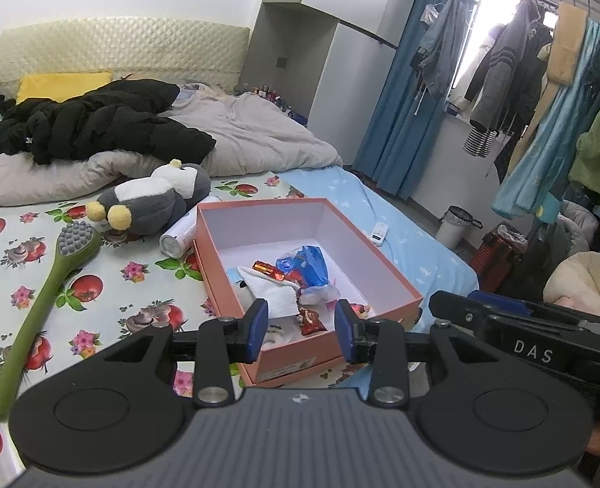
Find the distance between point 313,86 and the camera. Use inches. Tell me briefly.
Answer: Looks like 78.3 inches.
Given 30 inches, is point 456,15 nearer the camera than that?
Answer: nope
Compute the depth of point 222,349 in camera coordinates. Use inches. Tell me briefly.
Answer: Maybe 3.2 inches.
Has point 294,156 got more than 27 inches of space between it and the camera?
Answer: yep
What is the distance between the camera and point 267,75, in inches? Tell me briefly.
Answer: That's 83.2 inches.
